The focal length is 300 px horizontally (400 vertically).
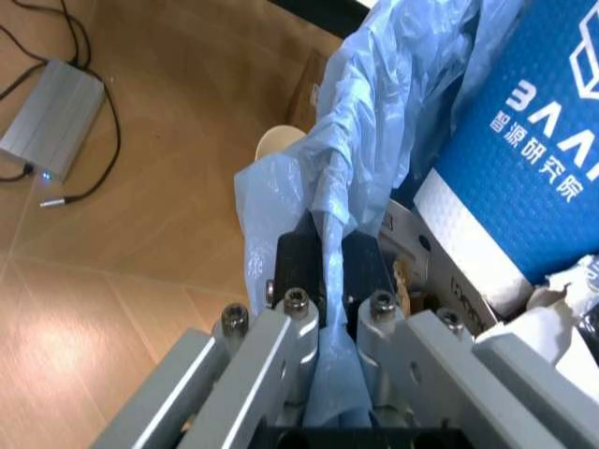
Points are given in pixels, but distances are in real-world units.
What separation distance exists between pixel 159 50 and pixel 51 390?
814 mm

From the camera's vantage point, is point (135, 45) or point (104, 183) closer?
point (104, 183)

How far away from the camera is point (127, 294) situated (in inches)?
31.61

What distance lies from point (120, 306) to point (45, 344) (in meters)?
0.16

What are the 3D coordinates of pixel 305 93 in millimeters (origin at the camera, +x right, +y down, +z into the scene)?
(26, -337, 1036)

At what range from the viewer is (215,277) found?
912 millimetres

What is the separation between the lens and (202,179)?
97.8 centimetres

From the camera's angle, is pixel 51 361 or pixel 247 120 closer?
pixel 51 361

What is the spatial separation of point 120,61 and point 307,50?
747mm

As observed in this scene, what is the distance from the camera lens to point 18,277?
0.71m

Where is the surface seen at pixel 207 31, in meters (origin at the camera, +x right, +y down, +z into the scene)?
(-0.343, -0.551, 1.148)

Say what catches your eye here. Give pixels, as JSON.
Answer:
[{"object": "crinkled light-blue bag", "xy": [360, 168]}]

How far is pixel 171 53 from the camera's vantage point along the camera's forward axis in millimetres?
1054

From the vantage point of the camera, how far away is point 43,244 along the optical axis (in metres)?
0.75

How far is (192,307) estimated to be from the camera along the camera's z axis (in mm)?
862

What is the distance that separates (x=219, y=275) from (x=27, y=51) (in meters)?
0.72

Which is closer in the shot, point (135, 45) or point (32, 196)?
point (32, 196)

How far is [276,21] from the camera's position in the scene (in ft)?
4.34
